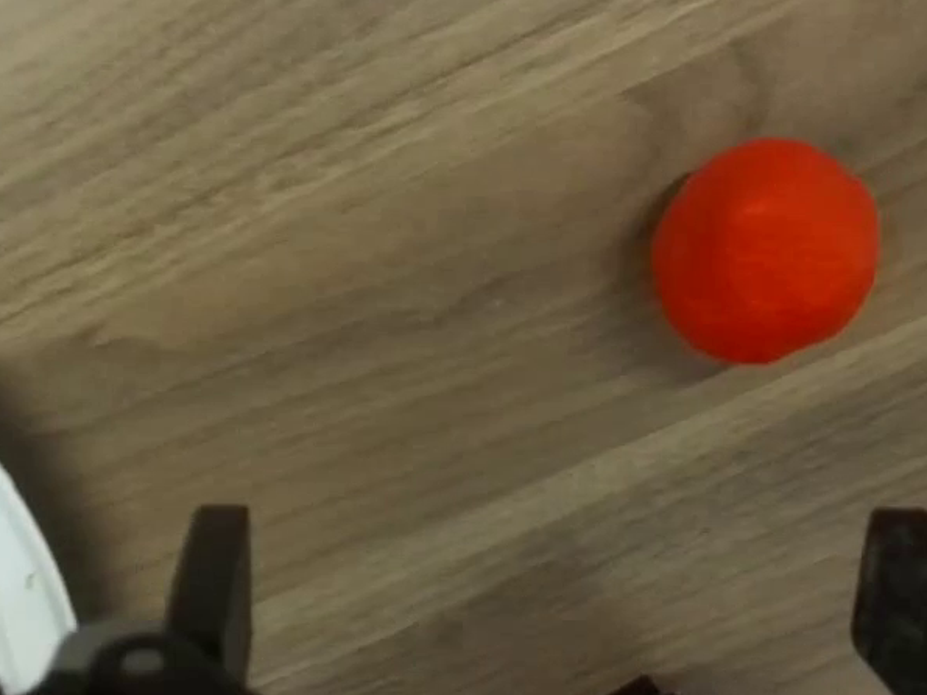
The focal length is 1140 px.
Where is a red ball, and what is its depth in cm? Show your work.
Position in the image: (764, 248)
Opposite edges: (726, 152), (805, 346)
Size in pixels = √((805 - 726)² + (346 - 152)²) = 209 px
True size ≈ 4.1 cm
Depth = focal length · true size / size in pixels = 1140 · 4.1 / 209 = 22.4 cm
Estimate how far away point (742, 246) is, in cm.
21.6
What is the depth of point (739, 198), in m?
0.216
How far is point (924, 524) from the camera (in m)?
0.148
